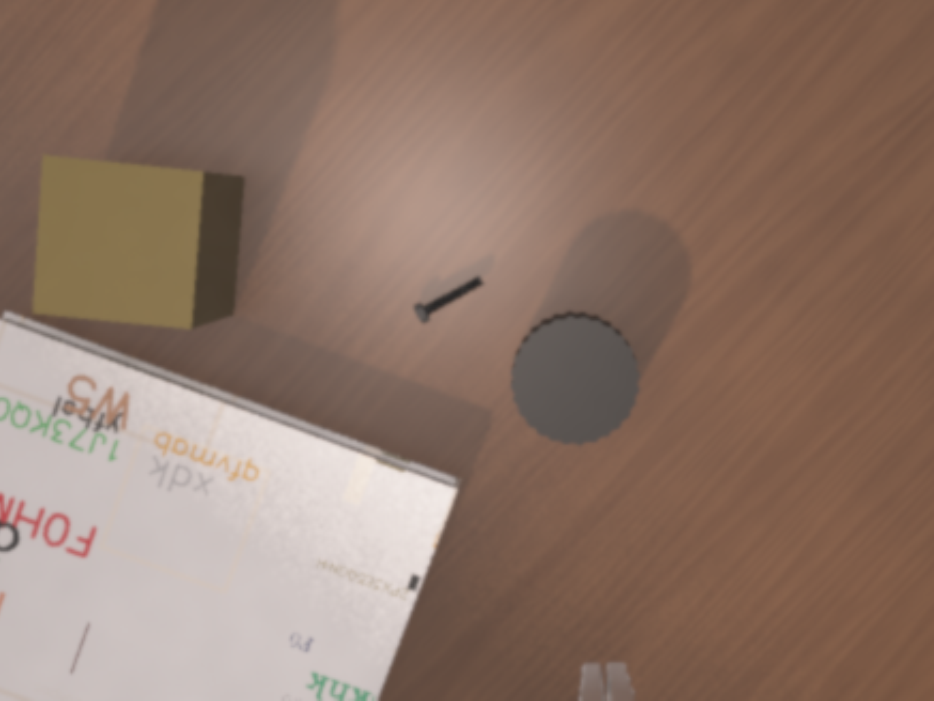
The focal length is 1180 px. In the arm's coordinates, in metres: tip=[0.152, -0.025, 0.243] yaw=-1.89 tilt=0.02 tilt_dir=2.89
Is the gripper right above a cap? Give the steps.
Cap: at (576, 379)
Spot straight below the gripper: (576, 402)
Error right in the image ≈ 0.001 m
Error up in the image ≈ 0.008 m
Image right, in the arm's axes = (cos(yaw), sin(yaw)) = (cos(-1.89), sin(-1.89)) = (-0.314, -0.949)
Image up, in the arm's axes = (-sin(yaw), cos(yaw)) = (0.949, -0.314)
Move = error right × image right + error up × image up = 0.001 × (-0.314, -0.949) + 0.008 × (0.949, -0.314) = (0.007, -0.003) m
New position = tip + move = (0.152, -0.025) + (0.007, -0.003) = (0.159, -0.028) m
Length of the move = √(0.007² + (-0.003)²) = 0.008 m
Lined up (within 0.02 m)? 0.008 < 0.02, so yes
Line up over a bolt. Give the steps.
Bolt: at (445, 300)
Spot straight below the gripper: (576, 402)
Error right in the image ≈ -0.042 m
Error up in the image ≈ 0.032 m
Image right, in the arm's axes = (cos(yaw), sin(yaw)) = (cos(-1.89), sin(-1.89)) = (-0.314, -0.949)
Image up, in the arm's axes = (-sin(yaw), cos(yaw)) = (0.949, -0.314)
Move = error right × image right + error up × image up = -0.042 × (-0.314, -0.949) + 0.032 × (0.949, -0.314) = (0.044, 0.030) m
New position = tip + move = (0.152, -0.025) + (0.044, 0.030) = (0.196, 0.005) m
Length of the move = √(0.044² + 0.030²) = 0.053 m
Lined up before moving (within 0.02 m)? 0.053 ≥ 0.02, so no
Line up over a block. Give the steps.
Block: at (137, 242)
Spot straight below the gripper: (576, 402)
Error right in the image ≈ -0.128 m
Error up in the image ≈ 0.056 m
Image right, in the arm's axes = (cos(yaw), sin(yaw)) = (cos(-1.89), sin(-1.89)) = (-0.314, -0.949)
Image up, in the arm's axes = (-sin(yaw), cos(yaw)) = (0.949, -0.314)
Move = error right × image right + error up × image up = -0.128 × (-0.314, -0.949) + 0.056 × (0.949, -0.314) = (0.093, 0.104) m
New position = tip + move = (0.152, -0.025) + (0.093, 0.104) = (0.245, 0.079) m
Length of the move = √(0.093² + 0.104²) = 0.140 m
Lined up before moving (within 0.02 m)? 0.140 ≥ 0.02, so no
